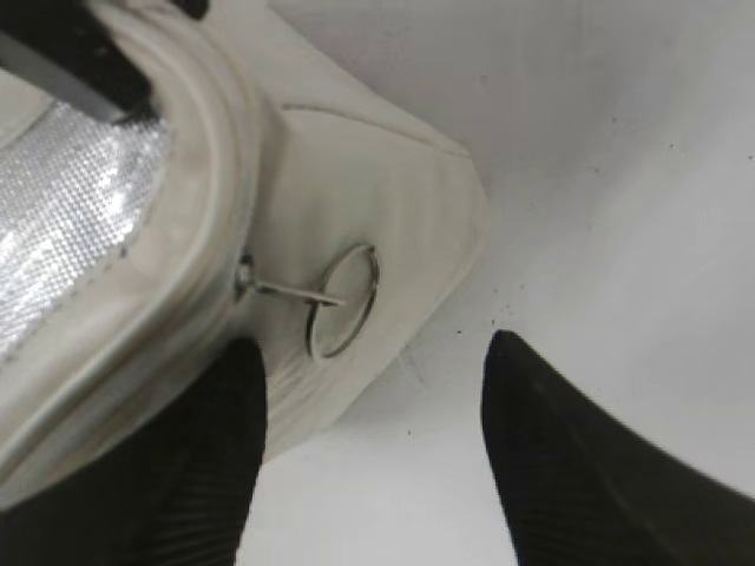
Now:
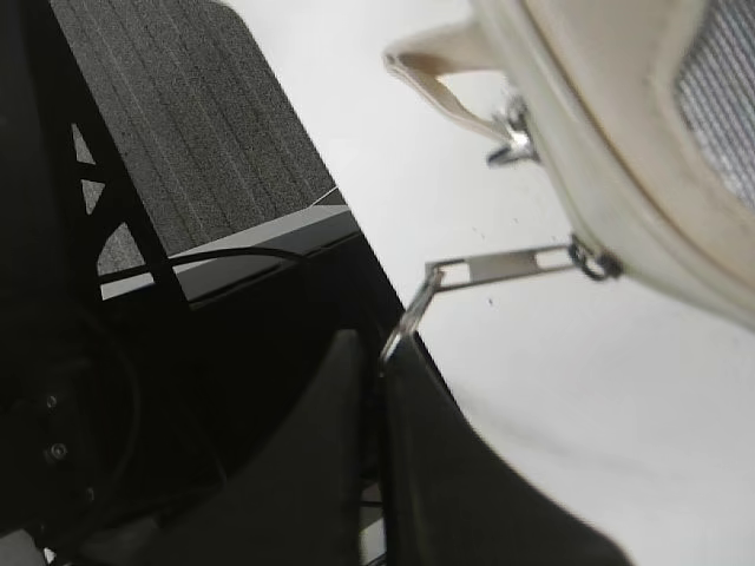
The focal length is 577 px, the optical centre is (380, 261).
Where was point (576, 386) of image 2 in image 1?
out of view
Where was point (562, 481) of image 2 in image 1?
out of view
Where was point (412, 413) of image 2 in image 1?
on the gripper
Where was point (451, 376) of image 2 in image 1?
out of view
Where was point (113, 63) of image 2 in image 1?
out of view
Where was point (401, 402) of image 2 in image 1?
on the gripper
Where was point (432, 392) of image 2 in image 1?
on the gripper
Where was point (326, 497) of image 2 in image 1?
on the gripper
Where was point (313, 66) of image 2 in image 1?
out of view
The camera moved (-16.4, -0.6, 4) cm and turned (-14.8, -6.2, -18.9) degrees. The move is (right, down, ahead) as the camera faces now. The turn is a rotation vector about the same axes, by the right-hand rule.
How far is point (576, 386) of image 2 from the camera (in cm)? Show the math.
Same point in image 1: out of view, so can't triangulate
Depth by eye ≈ 22.3 cm
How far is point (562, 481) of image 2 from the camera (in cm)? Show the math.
Same point in image 1: out of view, so can't triangulate
Depth by eye ≈ 22.7 cm
